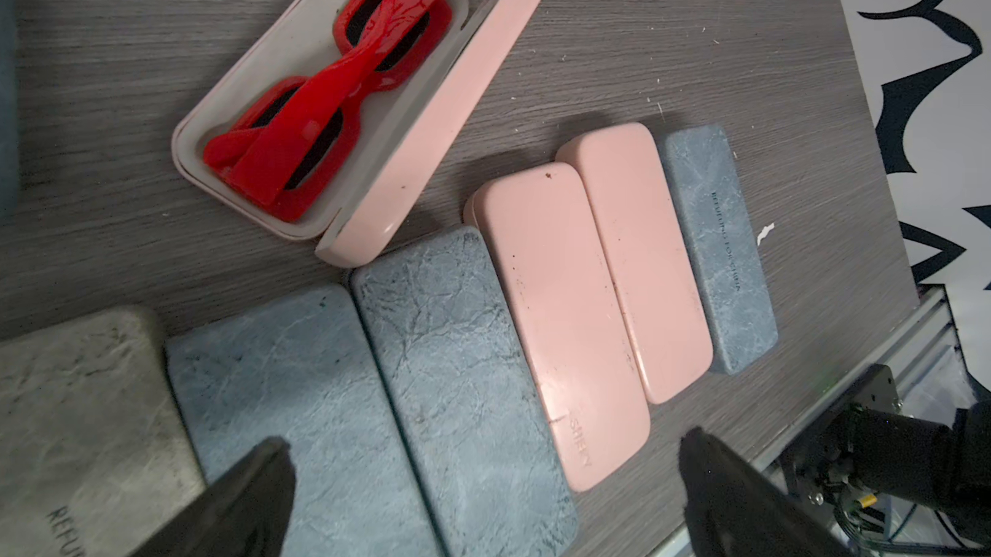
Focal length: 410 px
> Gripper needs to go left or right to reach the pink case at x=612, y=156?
right
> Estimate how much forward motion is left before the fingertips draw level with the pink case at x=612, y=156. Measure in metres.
0.18 metres
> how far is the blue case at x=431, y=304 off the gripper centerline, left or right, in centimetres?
left: 2 centimetres
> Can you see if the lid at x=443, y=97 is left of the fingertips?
yes
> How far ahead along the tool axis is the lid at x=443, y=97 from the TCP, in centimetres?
9 centimetres
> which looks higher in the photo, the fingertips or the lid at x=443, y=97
the lid at x=443, y=97
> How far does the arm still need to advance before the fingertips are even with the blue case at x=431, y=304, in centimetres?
9 centimetres
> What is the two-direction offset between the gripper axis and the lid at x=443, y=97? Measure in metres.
left: 0.01 metres, up: 0.06 metres
